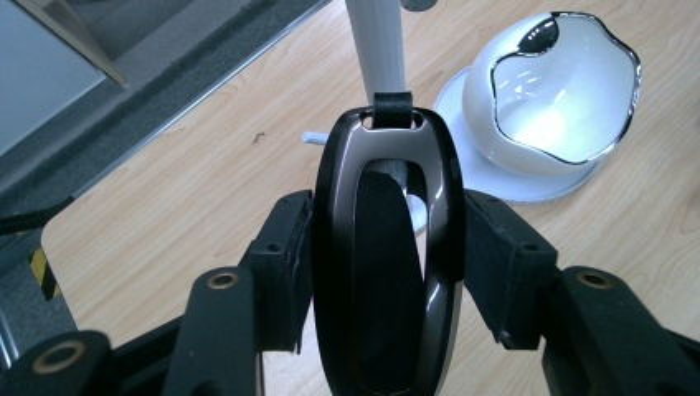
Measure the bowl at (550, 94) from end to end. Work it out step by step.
Actual span ≈ 14.1 cm
Edge pixels: (489, 158), (613, 34)
Apparent span = √((613 - 489)² + (158 - 34)²) = 175 px
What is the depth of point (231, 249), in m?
0.38
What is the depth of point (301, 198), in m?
0.10
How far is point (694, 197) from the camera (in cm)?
32.3
